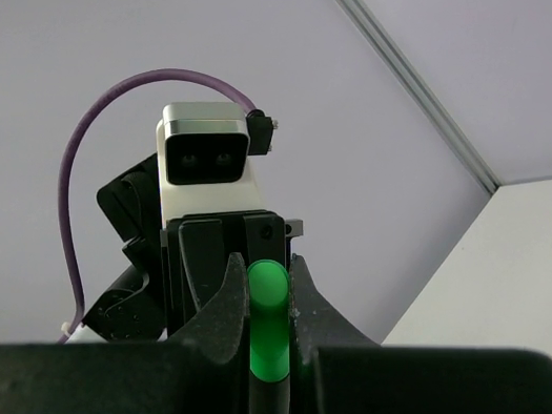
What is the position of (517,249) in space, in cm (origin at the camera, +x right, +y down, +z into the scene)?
(40.9, 7.2, 68.9)

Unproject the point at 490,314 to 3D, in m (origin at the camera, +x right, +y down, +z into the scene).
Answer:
(0.328, 0.165, 0.622)

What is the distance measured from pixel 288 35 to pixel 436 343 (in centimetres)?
64.4

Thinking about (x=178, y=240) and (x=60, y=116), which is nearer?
(x=178, y=240)

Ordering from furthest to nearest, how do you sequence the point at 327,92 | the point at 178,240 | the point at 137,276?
the point at 327,92, the point at 137,276, the point at 178,240

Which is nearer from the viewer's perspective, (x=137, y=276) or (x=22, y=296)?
(x=137, y=276)

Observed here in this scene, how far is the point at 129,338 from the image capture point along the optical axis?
0.31 metres

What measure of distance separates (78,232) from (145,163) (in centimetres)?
46.3

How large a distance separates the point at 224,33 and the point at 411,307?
63.3 centimetres

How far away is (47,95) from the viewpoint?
2.206 feet

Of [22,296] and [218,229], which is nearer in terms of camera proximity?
[218,229]

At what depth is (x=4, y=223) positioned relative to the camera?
63.8 cm

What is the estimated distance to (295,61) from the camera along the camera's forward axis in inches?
33.27

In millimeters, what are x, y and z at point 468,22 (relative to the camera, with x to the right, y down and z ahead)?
(348, -334, 740)

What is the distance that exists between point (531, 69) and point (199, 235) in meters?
0.76

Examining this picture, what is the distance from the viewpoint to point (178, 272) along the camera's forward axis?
0.20 meters

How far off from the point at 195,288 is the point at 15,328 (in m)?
0.60

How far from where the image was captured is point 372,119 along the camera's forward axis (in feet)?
2.97

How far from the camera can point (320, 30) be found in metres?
0.87

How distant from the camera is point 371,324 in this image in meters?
0.87

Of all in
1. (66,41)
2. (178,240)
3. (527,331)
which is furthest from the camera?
(66,41)

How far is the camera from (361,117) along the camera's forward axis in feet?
2.94

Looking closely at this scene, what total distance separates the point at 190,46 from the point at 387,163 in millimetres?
475
